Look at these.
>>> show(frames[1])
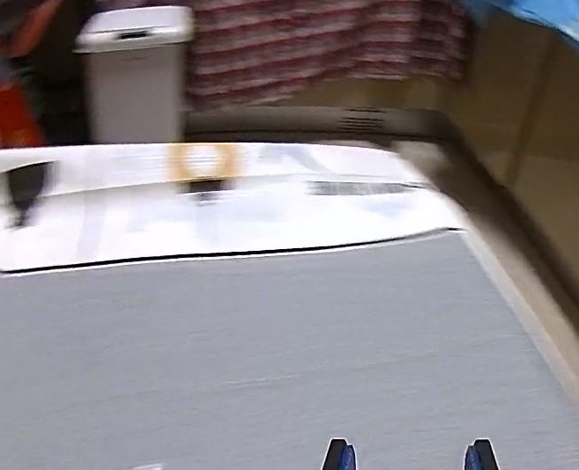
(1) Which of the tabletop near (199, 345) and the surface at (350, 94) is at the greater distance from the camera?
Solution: The surface at (350, 94) sits farther back.
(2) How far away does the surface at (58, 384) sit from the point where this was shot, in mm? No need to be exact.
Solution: Estimated at 291 mm.
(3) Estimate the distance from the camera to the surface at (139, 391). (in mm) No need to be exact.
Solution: Its depth is about 292 mm.
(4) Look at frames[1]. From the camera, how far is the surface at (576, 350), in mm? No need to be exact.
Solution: Roughly 761 mm.
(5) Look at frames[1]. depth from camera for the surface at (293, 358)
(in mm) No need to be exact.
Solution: It's 318 mm away.
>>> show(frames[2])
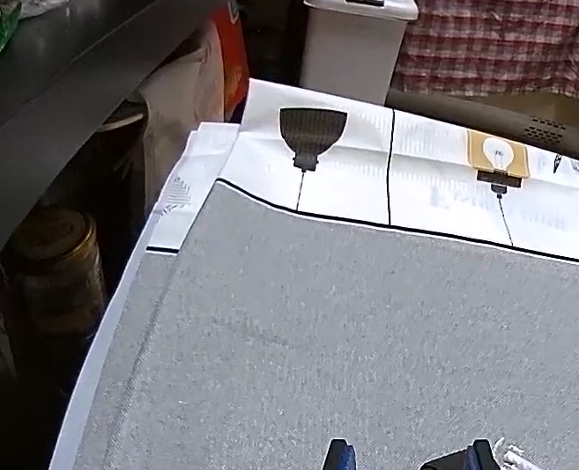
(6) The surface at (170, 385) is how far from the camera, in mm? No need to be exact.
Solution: The camera is 243 mm from the surface at (170, 385).
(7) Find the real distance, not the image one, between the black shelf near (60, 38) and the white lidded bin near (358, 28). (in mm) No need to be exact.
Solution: I'd say 741 mm.
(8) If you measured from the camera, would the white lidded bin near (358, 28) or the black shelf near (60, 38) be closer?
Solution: the black shelf
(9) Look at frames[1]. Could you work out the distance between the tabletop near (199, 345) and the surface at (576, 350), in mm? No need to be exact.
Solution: ~681 mm
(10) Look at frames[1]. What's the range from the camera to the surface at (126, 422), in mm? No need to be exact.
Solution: Estimated at 274 mm.
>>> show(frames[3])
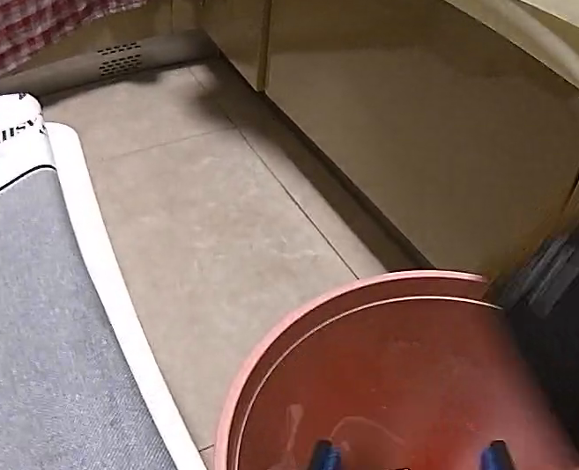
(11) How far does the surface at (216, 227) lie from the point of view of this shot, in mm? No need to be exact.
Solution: Roughly 788 mm.
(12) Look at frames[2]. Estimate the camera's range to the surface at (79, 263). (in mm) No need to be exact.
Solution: It's roughly 401 mm from the lens.
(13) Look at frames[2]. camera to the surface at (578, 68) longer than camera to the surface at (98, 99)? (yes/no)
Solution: yes
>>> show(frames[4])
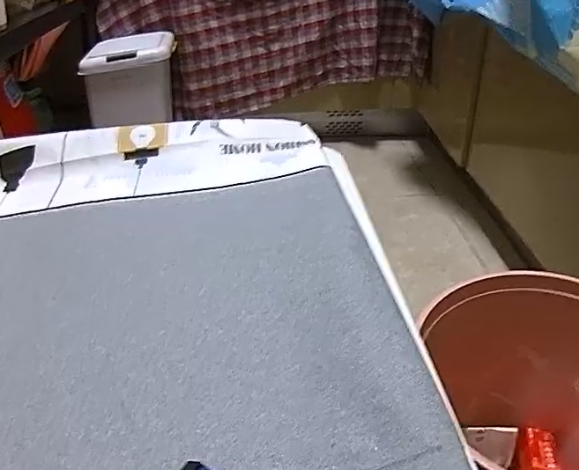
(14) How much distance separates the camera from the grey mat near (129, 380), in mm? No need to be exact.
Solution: It's roughly 322 mm from the lens.
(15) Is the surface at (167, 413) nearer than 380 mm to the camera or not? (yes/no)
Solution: yes
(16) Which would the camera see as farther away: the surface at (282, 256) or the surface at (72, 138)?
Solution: The surface at (72, 138), it's more distant.
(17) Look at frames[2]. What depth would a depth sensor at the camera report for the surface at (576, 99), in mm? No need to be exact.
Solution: 1113 mm.
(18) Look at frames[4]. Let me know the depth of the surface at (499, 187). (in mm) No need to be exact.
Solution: Looks like 914 mm.
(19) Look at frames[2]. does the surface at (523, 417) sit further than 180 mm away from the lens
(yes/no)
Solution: yes
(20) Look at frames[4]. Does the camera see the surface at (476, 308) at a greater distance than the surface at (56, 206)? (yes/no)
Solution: no
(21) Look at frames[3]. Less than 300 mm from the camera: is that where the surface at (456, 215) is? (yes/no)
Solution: no
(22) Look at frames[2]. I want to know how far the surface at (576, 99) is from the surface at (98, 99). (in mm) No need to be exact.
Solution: About 1180 mm, straight-line.
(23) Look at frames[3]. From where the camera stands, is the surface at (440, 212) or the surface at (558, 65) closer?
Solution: Pretty sure it's the surface at (558, 65).
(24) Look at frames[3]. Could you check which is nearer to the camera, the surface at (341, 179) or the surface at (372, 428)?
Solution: Should be the surface at (372, 428).
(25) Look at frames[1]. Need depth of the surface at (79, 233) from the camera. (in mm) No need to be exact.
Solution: Somewhere near 411 mm.
